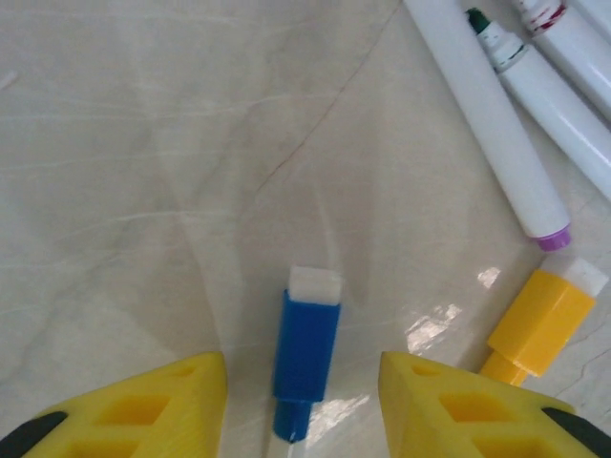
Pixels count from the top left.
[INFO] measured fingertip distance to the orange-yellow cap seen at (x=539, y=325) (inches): 2.3
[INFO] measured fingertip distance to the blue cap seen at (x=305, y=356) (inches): 0.4
